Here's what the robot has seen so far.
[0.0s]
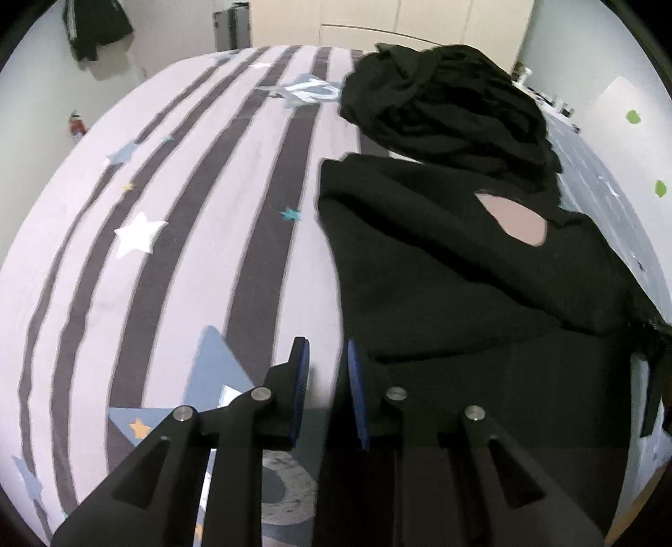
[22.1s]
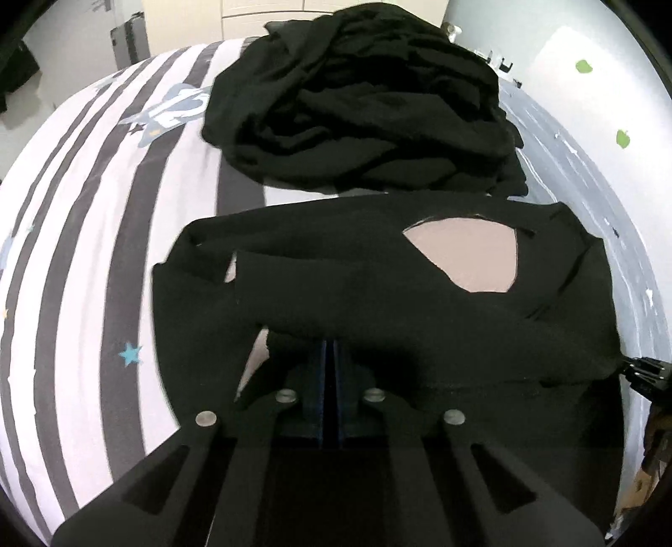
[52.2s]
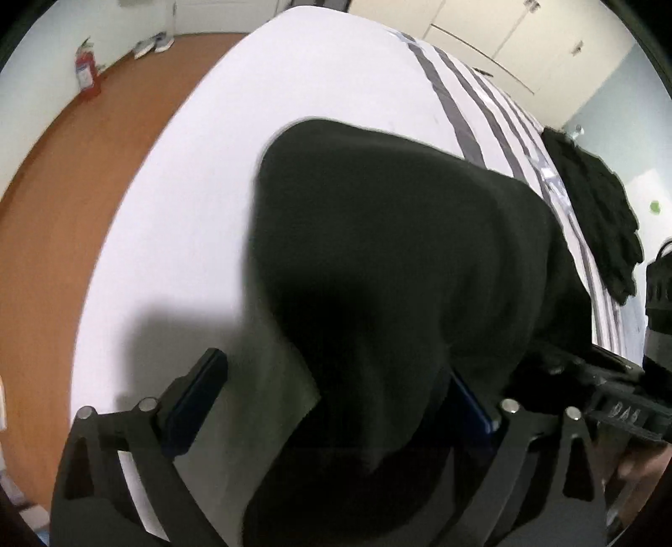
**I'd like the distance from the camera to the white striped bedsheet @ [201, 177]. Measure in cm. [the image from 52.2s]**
15.8 centimeters

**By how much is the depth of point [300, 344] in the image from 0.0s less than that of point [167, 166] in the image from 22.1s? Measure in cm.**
8.8 centimeters

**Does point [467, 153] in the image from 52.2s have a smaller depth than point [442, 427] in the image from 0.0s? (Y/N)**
N

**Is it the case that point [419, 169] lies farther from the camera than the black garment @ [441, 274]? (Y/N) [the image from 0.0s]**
Y

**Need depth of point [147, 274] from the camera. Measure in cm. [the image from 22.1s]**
14.8 centimeters

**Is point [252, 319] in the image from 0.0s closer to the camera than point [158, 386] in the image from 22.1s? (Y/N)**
N

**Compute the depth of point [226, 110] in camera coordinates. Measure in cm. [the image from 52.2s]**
18.7 centimeters

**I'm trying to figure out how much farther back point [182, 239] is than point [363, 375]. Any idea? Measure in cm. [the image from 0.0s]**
12.6 centimeters

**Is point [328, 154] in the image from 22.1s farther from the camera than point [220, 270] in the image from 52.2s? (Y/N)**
Y

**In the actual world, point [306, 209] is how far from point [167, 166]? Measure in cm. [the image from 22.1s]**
15.6 centimeters

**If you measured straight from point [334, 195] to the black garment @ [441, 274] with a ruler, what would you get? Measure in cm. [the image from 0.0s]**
11.5 centimeters

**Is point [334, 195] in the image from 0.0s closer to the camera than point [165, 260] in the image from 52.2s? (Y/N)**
N

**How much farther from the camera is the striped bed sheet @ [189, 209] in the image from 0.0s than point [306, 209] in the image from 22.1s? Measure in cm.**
5.6 centimeters

